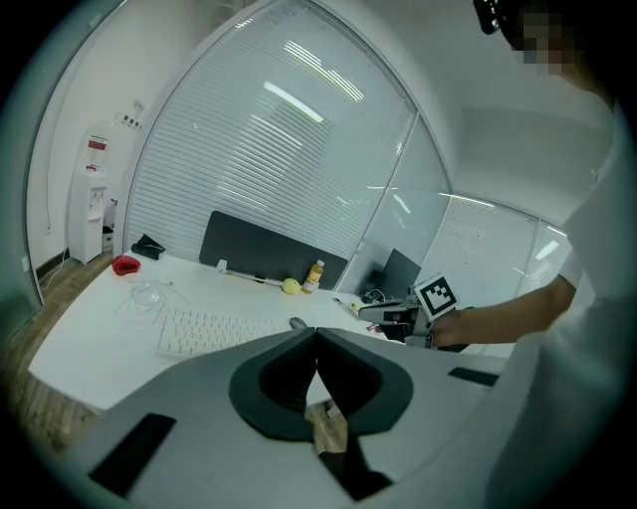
Question: Give the 3D distance separating the surface at (408, 131) and the mouse at (298, 321). Answer not visible if you can't see it.
Answer: Approx. 133.5 centimeters

Question: Find the scale. Give the pixel, then the depth in cm. Answer not visible if you can't see it.
Answer: not visible

Question: From the viewpoint of this shot, is the surface at (222, 304) under 84 centimeters away? Reply YES or NO.
Answer: YES

Question: The surface at (253, 183) is how far from the keyboard at (215, 332)? Answer not visible if you can't see it.
Answer: Approx. 51.9 centimeters

Question: what is distance of the surface at (194, 257) to the camera
Answer: Approx. 50.7 centimeters

